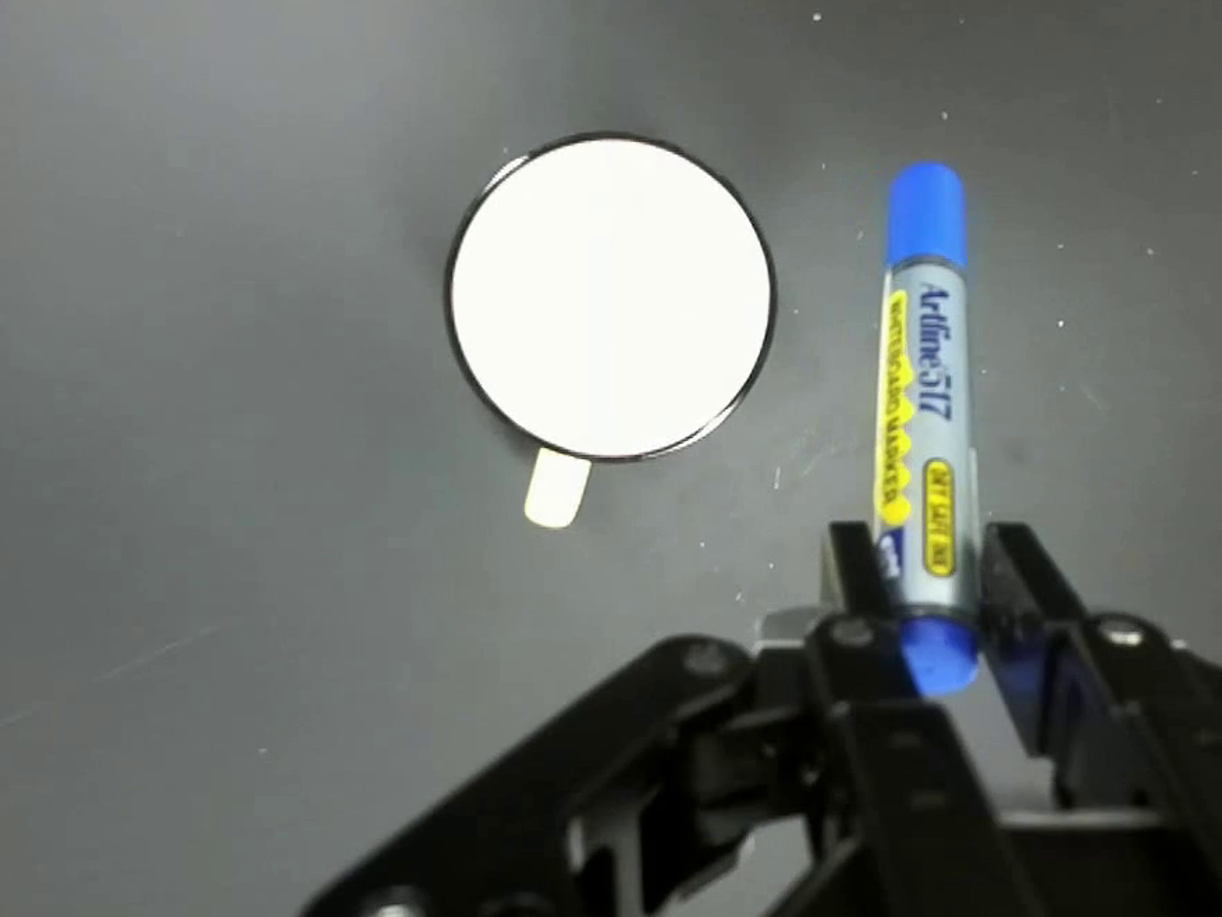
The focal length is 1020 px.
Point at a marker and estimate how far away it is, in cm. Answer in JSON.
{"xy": [927, 375], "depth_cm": 20.0}
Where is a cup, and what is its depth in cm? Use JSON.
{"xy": [614, 297], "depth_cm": 29.2}
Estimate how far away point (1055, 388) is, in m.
0.42
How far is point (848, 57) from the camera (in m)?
0.37
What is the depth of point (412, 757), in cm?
41.1
